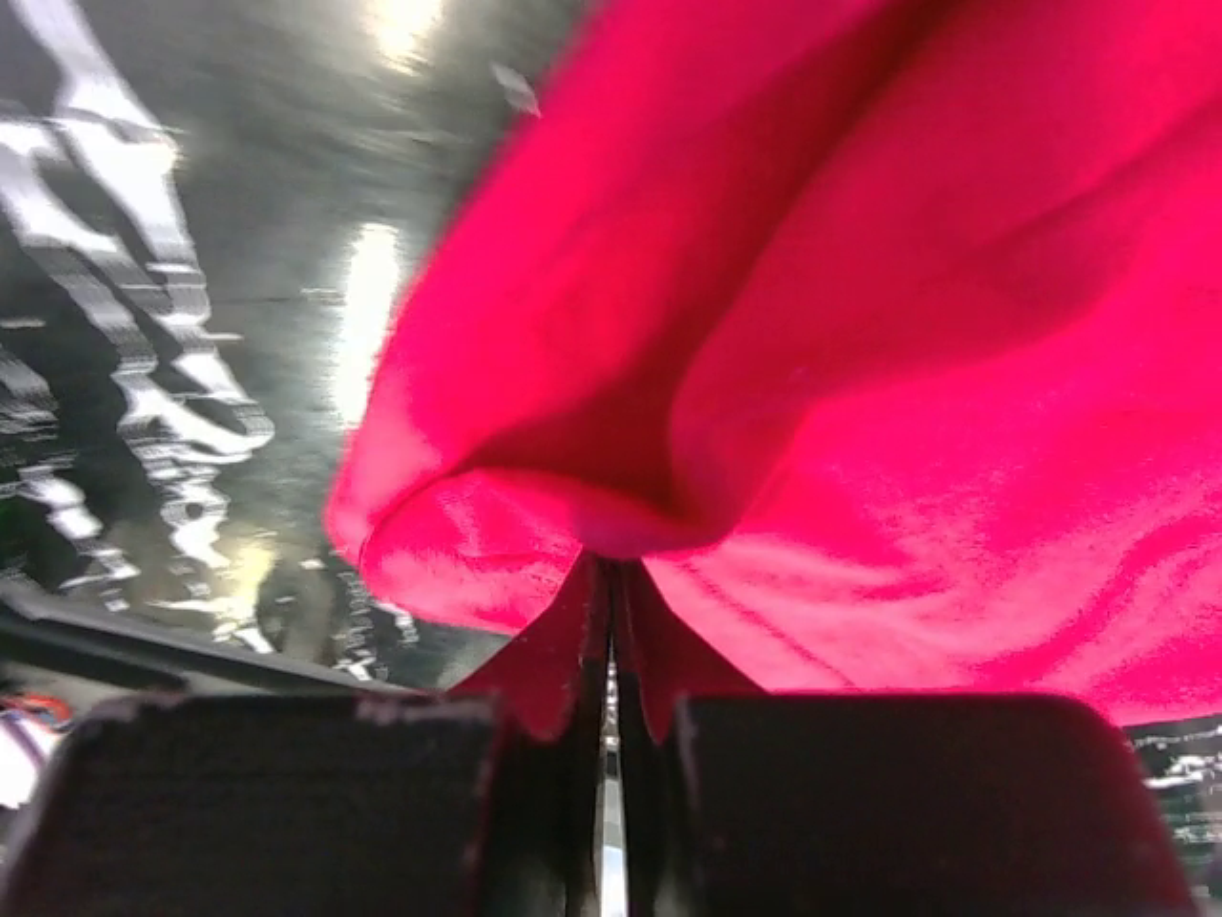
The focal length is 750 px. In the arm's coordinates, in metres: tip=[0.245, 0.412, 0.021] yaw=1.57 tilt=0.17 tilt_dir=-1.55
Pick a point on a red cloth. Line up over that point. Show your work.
Red cloth: pixel (825, 316)
Going straight down, the gripper lands at: (614, 540)
Error right in the picture ≈ 0.030 m
Error up in the picture ≈ 0.061 m
Picture right, in the arm's axes = (cos(yaw), sin(yaw)) = (cos(1.57), sin(1.57)) = (0.001, 1.000)
Picture up, in the arm's axes = (-sin(yaw), cos(yaw)) = (-1.000, 0.001)
Move = error right × picture right + error up × picture up = 0.030 × (0.001, 1.000) + 0.061 × (-1.000, 0.001) = (-0.061, 0.030) m
New position = tip + move = (0.245, 0.412) + (-0.061, 0.030) = (0.184, 0.442) m
Length of the move = √((-0.061)² + 0.030²) = 0.068 m
Already lined up (within 0.02 m)? 0.068 ≥ 0.02, so no
